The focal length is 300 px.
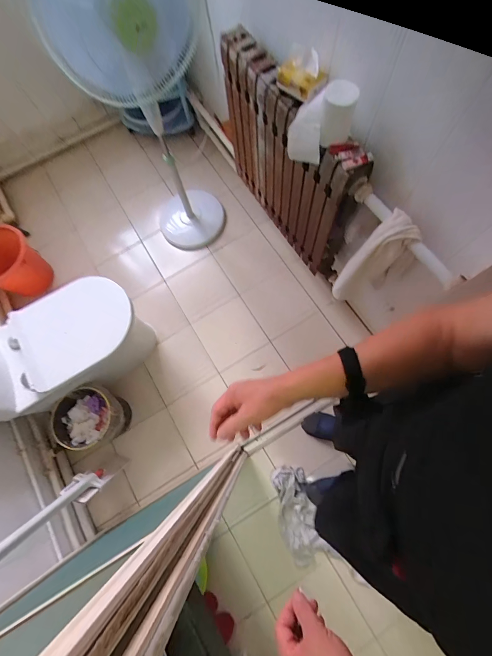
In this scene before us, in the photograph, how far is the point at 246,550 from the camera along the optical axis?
123.9 cm

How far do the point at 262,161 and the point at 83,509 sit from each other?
158.5 cm

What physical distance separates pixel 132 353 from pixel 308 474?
1.05m

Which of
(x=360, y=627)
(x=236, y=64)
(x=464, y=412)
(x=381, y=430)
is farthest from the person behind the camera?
(x=360, y=627)

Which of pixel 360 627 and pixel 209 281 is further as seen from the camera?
pixel 209 281

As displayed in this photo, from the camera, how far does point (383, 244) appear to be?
0.84m

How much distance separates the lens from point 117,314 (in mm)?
1185

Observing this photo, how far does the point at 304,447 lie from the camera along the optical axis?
1357 millimetres

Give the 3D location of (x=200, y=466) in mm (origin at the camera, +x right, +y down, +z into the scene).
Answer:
(-205, 629, 1346)

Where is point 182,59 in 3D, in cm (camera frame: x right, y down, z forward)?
(-30.3, -127.2, 140.2)

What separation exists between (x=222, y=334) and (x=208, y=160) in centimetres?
113.5

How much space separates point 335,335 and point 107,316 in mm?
1058

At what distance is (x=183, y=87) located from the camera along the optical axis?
5.319ft

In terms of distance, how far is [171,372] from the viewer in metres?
1.49

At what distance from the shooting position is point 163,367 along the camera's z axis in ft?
4.90

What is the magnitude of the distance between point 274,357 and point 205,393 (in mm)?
389

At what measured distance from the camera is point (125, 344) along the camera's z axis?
1.56 m

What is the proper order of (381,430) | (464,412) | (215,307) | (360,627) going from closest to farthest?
(464,412) → (381,430) → (360,627) → (215,307)

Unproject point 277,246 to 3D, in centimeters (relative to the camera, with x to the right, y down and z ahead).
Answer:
(17.2, -44.1, 159.5)

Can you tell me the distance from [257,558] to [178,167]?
5.831 ft

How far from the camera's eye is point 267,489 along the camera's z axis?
1302 mm

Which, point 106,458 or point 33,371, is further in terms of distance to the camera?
point 106,458

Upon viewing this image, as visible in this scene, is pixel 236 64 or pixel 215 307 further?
pixel 215 307
